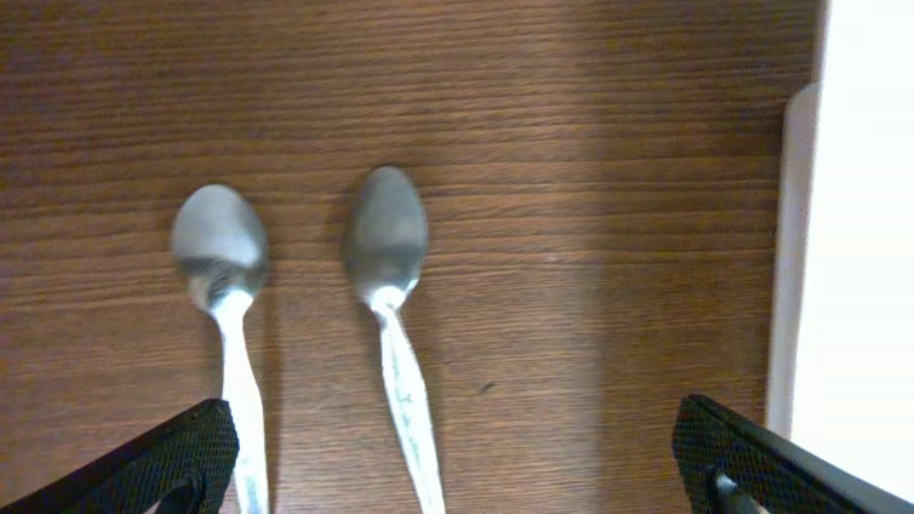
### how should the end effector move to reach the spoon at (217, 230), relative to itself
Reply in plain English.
Roughly 7.5 cm left, 1.6 cm up and 6.3 cm forward.

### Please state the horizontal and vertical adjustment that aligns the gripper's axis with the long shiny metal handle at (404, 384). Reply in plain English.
The alignment correction needed for the long shiny metal handle at (404, 384) in the gripper frame is 1.7 cm left and 3.3 cm down.

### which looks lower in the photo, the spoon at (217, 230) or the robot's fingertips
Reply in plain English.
In the photo, the robot's fingertips appear lower than the spoon at (217, 230).

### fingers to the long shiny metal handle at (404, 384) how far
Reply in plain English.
My estimate: 6.1 cm.

